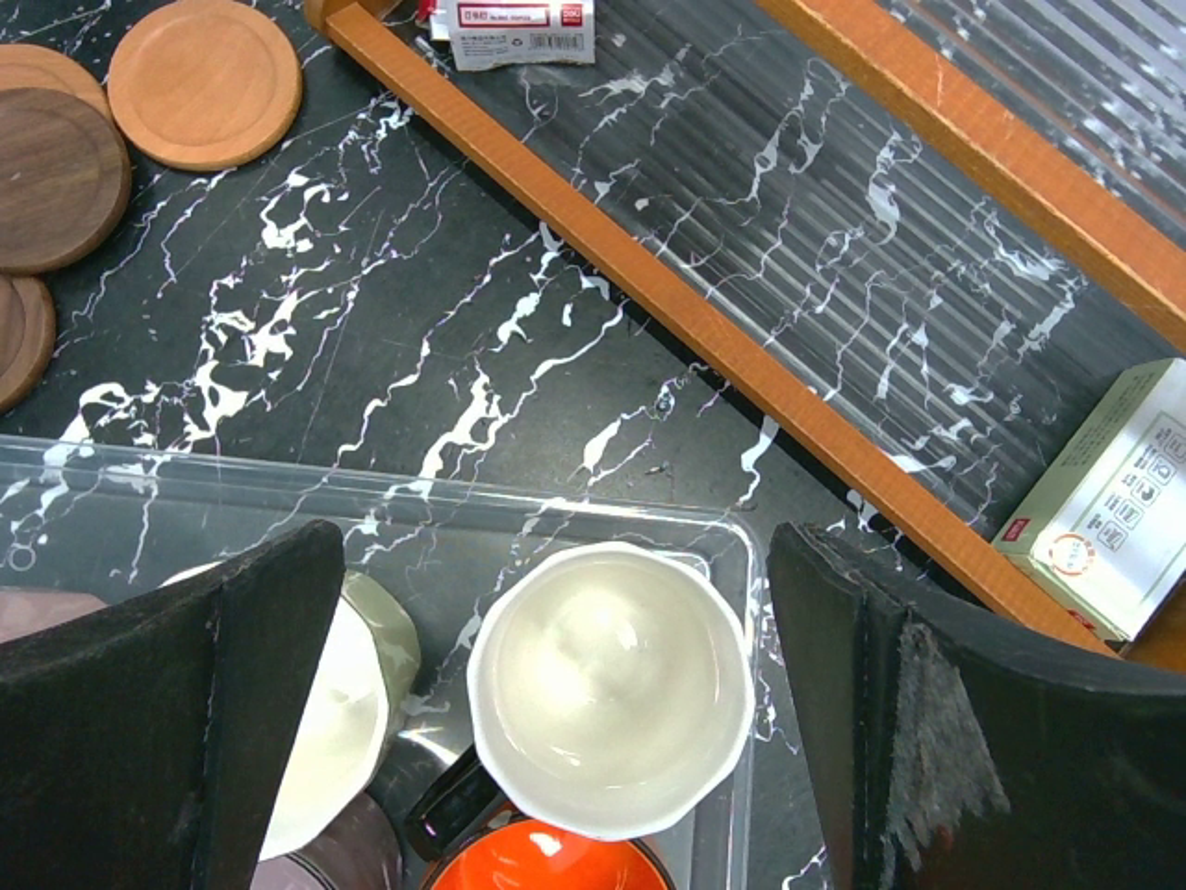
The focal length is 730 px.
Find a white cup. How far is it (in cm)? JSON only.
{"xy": [649, 742], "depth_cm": 22.8}
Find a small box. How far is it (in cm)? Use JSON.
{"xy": [1097, 533], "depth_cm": 29.9}
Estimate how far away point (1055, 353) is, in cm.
35.4
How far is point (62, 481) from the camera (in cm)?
32.0
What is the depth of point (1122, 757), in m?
0.055
